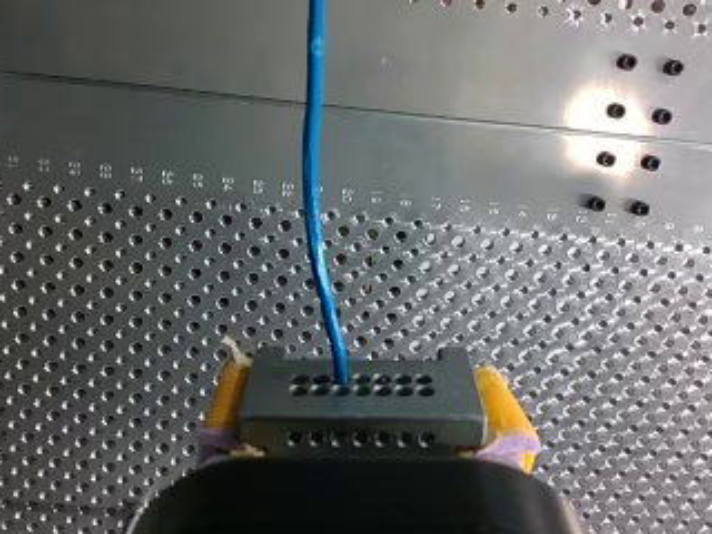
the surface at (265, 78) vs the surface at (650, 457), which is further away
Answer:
the surface at (650, 457)
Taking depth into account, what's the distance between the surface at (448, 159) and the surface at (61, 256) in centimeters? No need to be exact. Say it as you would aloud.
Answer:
twenty-seven centimetres
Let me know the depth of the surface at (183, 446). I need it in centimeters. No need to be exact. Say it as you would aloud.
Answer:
fifty centimetres
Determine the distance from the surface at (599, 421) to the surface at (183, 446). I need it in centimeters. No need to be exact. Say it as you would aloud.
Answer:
thirty-one centimetres
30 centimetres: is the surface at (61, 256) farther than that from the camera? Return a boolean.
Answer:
true
